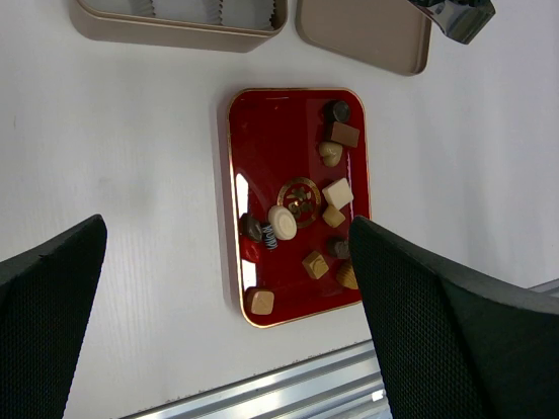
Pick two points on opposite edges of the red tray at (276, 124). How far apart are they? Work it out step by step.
Real size ≈ 23.9 cm
Edges: (293, 89), (308, 316)
Size in pixels = √((308 − 293)² + (316 − 89)²) = 227 px
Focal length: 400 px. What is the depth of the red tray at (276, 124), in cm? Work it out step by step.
Distance = focal length × real size / size in pixels = 400 × 23.9 / 227 = 42.1 cm
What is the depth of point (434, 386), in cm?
8.8
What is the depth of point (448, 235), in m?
0.525
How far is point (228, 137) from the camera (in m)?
0.385
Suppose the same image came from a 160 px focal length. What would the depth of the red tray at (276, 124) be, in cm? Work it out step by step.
Distance = focal length × real size / size in pixels = 160 × 23.9 / 227 = 16.8 cm
